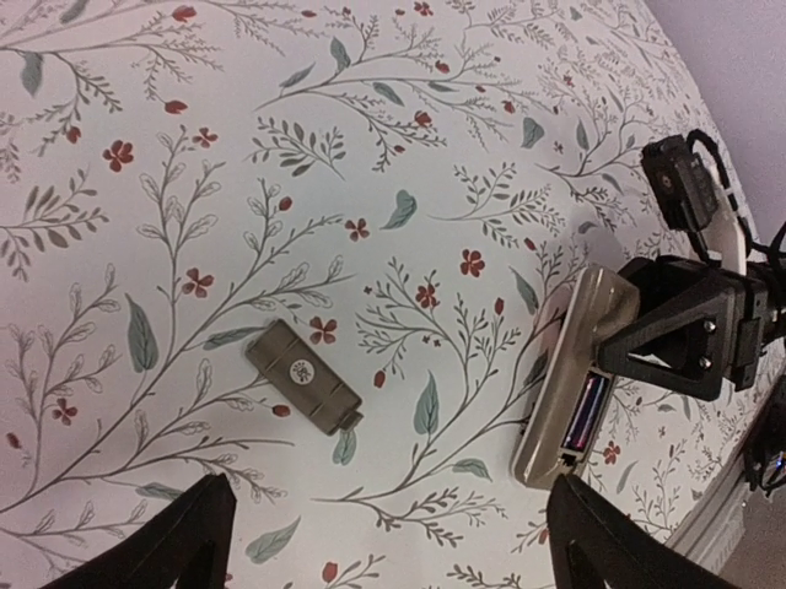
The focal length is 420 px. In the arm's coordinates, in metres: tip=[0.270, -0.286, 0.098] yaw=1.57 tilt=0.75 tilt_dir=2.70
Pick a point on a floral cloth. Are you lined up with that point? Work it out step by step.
Floral cloth: pixel (397, 178)
Where the gripper would land, going straight down: (310, 448)
Offset right in the image ≈ 0.042 m
Offset up in the image ≈ 0.141 m
Image right, in the arm's axes = (cos(yaw), sin(yaw)) = (cos(1.57), sin(1.57)) = (0.001, 1.000)
Image up, in the arm's axes = (-sin(yaw), cos(yaw)) = (-1.000, 0.001)
Move = offset right × image right + offset up × image up = 0.042 × (0.001, 1.000) + 0.141 × (-1.000, 0.001) = (-0.141, 0.042) m
Goal = tip + move = (0.270, -0.286) + (-0.141, 0.042) = (0.129, -0.244) m
Distance to move = √((-0.141)² + 0.042²) = 0.147 m
Lined up (within 0.02 m)? 0.147 ≥ 0.02, so no
